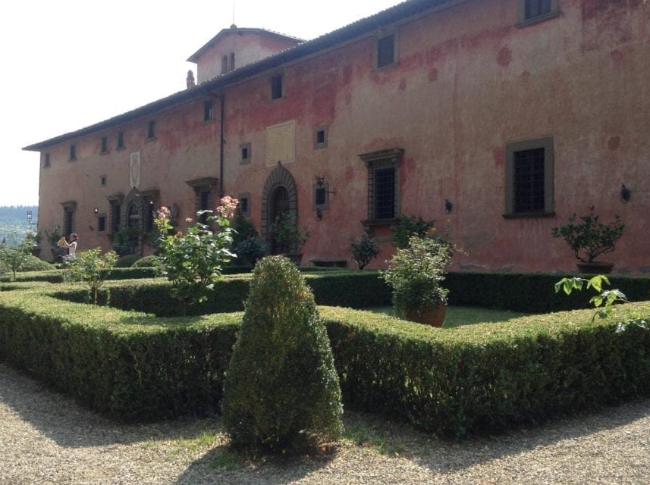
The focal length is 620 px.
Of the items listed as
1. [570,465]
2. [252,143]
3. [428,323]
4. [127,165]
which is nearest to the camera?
[570,465]

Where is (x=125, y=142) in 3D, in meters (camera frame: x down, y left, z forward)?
(-4.88, 9.66, 30.17)

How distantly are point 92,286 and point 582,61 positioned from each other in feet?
34.9

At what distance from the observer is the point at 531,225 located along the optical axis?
13.8 meters

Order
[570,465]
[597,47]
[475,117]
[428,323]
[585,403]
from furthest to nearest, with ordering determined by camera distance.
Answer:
[475,117] → [597,47] → [428,323] → [585,403] → [570,465]

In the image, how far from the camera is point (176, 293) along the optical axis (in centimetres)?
727

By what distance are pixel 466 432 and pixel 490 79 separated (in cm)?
1165

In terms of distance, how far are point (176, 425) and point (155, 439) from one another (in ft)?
1.37

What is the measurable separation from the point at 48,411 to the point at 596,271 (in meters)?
9.75

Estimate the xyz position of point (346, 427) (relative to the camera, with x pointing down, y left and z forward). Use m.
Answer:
(1.51, -0.18, 5.12)

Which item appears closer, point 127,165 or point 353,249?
point 353,249

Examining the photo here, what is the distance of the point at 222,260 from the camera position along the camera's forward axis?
716 centimetres

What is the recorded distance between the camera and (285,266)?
4.71 metres

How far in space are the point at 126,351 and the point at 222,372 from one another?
35.5 inches

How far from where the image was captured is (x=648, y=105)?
38.9ft

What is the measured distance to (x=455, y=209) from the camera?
1541 cm

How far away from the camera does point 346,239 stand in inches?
728

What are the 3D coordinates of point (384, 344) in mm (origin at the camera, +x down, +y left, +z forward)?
(881, -512, 5362)

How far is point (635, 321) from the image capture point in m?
2.66

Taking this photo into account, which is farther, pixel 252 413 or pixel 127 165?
pixel 127 165

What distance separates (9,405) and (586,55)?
40.1 feet

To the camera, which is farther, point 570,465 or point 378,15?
point 378,15

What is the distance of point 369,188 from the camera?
17.8m
